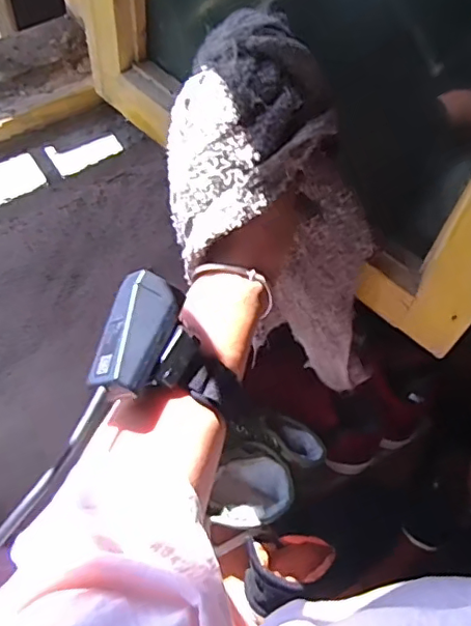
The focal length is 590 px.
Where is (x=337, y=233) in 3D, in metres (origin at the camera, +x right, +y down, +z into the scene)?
(0.067, -0.052, 0.385)

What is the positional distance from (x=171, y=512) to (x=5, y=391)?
47.9 centimetres

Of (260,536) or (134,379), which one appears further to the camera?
(260,536)

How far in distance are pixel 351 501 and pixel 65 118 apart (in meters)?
0.59

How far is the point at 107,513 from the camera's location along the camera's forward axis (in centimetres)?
28.0

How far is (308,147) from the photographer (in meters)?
0.35

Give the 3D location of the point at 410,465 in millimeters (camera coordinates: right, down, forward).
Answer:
(247, 216, 812)

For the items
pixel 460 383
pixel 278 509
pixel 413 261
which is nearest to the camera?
pixel 413 261

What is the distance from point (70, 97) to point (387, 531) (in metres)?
0.65

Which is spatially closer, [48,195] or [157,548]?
[157,548]

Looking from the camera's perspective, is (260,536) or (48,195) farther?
(260,536)

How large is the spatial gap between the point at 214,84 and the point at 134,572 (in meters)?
0.26

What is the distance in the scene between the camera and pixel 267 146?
34.2cm

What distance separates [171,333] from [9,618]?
154 millimetres

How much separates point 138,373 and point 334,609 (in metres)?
0.26

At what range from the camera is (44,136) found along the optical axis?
0.55 m

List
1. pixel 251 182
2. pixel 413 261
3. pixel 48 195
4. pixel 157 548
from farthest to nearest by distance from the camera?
pixel 48 195 → pixel 413 261 → pixel 251 182 → pixel 157 548

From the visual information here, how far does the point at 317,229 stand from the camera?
39.2cm

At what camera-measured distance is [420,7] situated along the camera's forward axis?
38.82 inches

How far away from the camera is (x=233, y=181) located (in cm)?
34.7

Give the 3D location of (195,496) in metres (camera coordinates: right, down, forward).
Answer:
(-0.021, 0.098, 0.307)

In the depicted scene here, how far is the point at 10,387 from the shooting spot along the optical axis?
70.6cm

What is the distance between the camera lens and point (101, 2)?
463 millimetres
